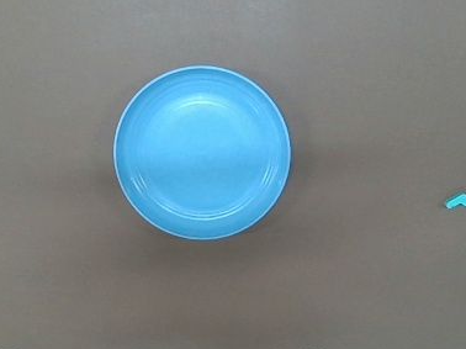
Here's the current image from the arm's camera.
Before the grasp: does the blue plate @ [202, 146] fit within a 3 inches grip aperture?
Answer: no
